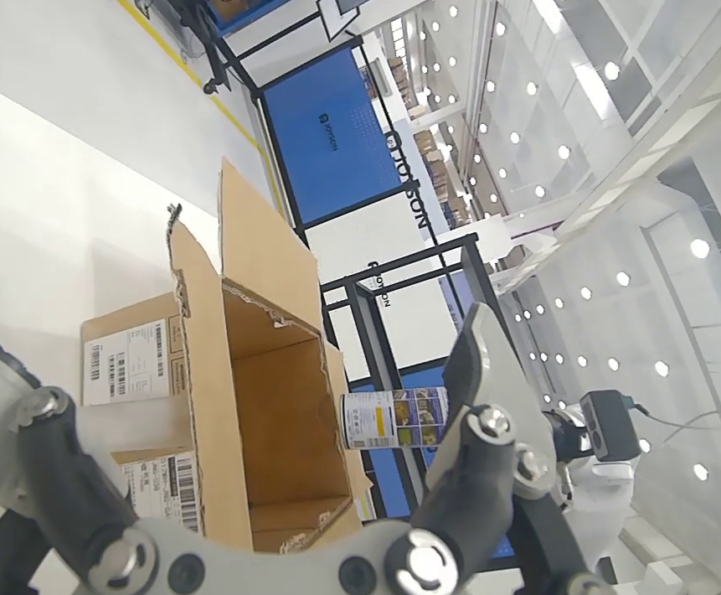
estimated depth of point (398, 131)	348.0 cm
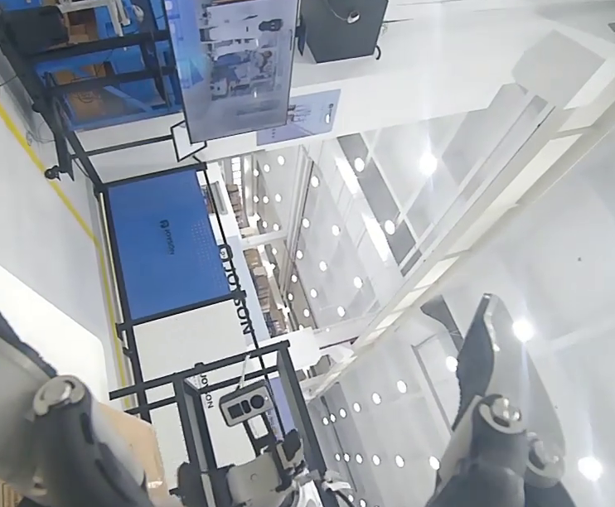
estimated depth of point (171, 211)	384.2 cm
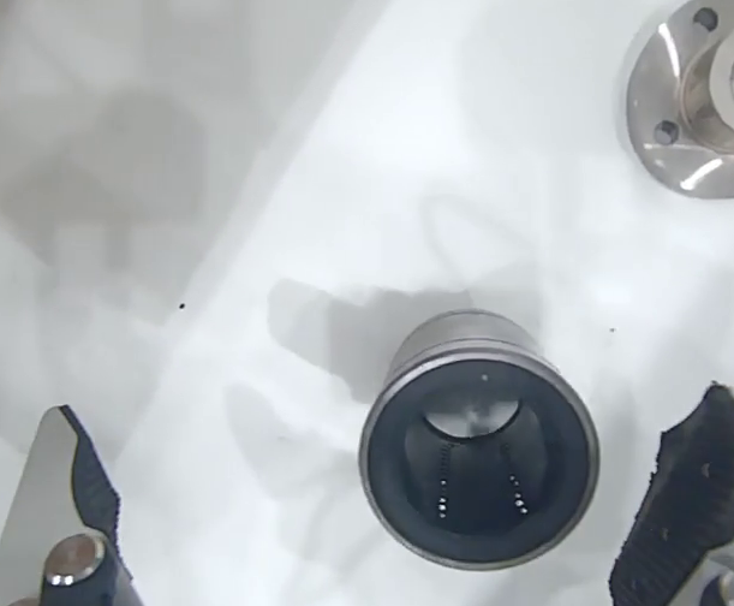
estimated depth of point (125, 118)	20.0 cm
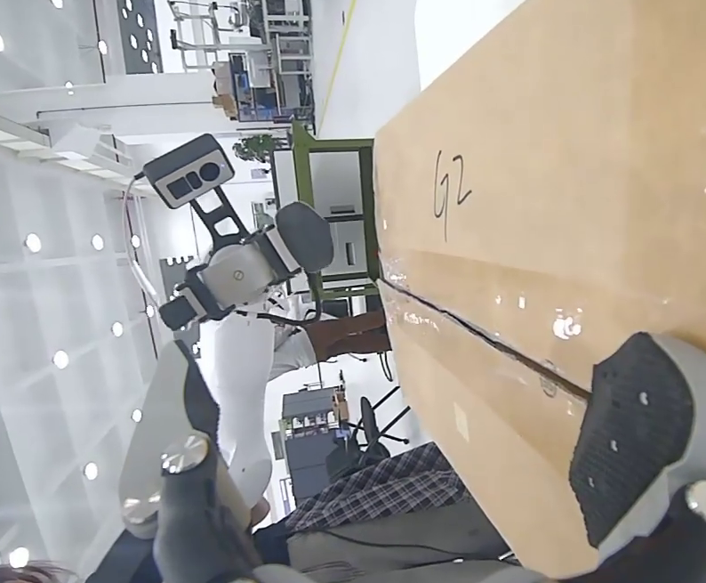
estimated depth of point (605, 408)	8.9 cm
